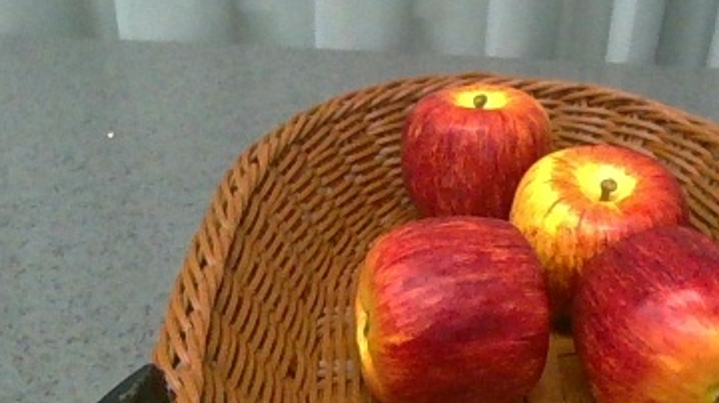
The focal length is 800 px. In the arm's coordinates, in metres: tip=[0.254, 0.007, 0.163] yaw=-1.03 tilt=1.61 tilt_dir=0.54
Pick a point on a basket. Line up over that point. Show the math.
Basket: pixel (258, 318)
Spot straight below the gripper: below the picture
Offset right in the picture ≈ -0.062 m
Offset up in the picture ≈ 0.156 m
Picture right, in the arm's axes = (cos(yaw), sin(yaw)) = (cos(-1.03), sin(-1.03)) = (0.515, -0.857)
Picture up, in the arm's axes = (-sin(yaw), cos(yaw)) = (0.857, 0.515)
Move = offset right × picture right + offset up × picture up = -0.062 × (0.515, -0.857) + 0.156 × (0.857, 0.515) = (0.102, 0.133) m
Target = tip + move = (0.254, 0.007) + (0.102, 0.133) = (0.356, 0.140) m
Distance to move = √(0.102² + 0.133²) = 0.168 m
Already lined up (within 0.02 m)? 0.168 ≥ 0.02, so no
